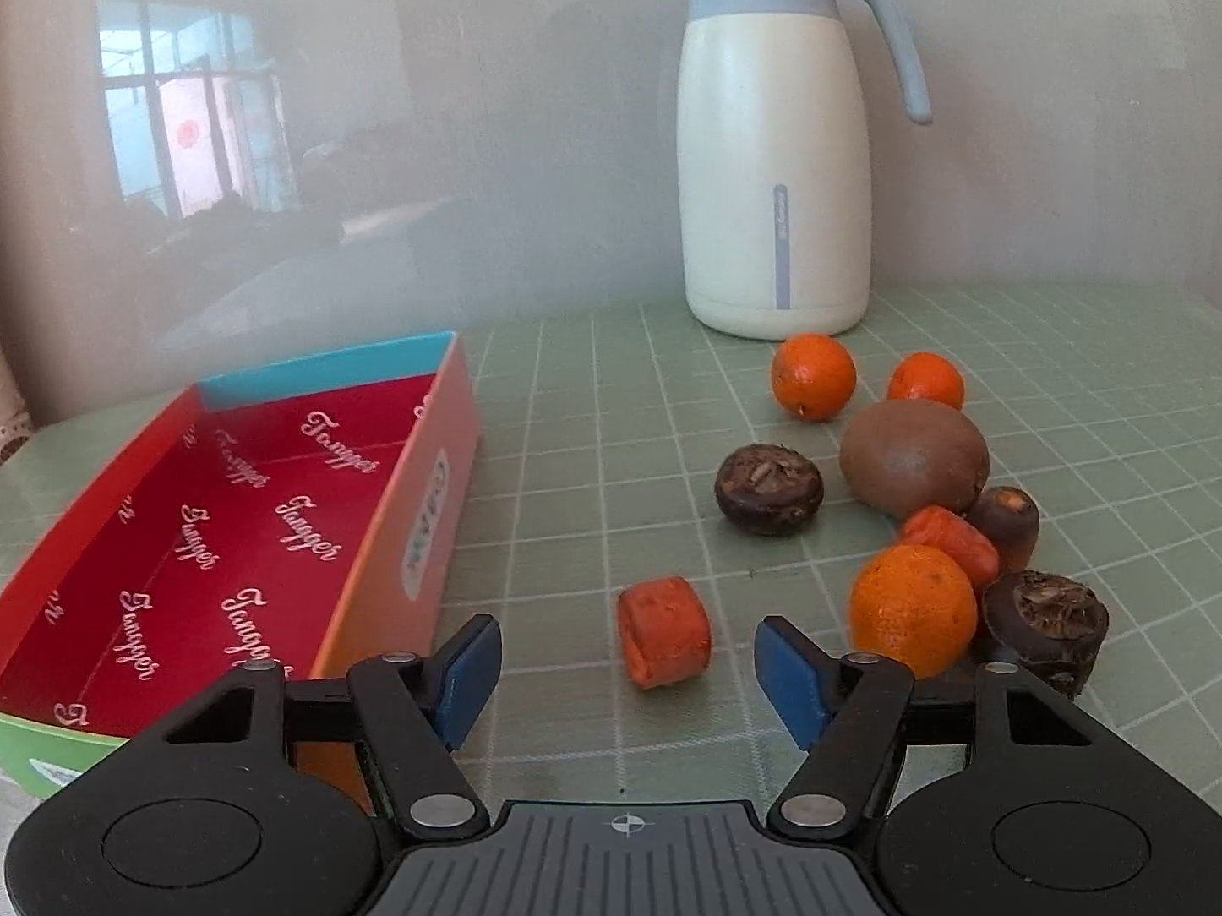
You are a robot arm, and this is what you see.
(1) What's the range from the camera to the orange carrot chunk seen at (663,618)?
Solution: 16.7 cm.
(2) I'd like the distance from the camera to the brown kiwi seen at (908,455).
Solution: 21.3 cm.
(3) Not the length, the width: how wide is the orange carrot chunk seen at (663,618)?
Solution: 2.5 cm.
